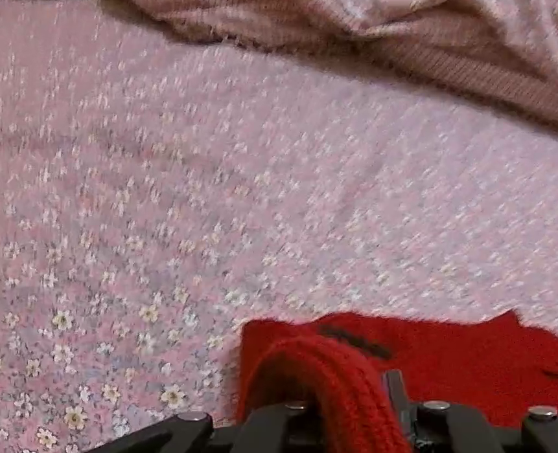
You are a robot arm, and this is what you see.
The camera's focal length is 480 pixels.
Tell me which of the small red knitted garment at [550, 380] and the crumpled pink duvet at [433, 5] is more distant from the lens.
crumpled pink duvet

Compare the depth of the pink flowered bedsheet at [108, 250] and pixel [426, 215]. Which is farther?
pixel [426, 215]

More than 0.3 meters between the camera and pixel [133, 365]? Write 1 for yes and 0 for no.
0

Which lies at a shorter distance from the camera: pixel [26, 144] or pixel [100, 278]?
pixel [100, 278]

